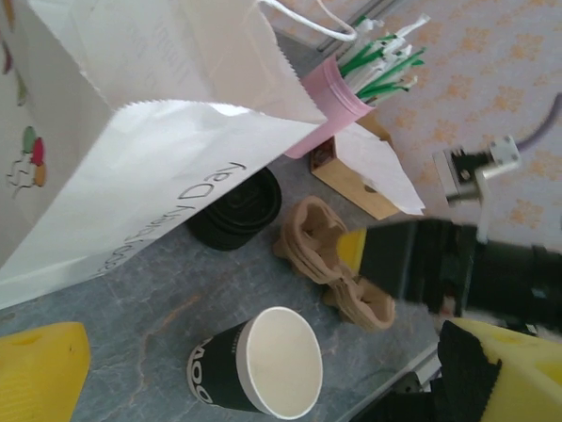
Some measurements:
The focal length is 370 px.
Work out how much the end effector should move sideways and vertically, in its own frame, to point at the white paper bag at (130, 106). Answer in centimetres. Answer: 3.3 centimetres to the left, 5.3 centimetres up.
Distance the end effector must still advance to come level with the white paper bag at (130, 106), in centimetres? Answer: 2.5 centimetres.
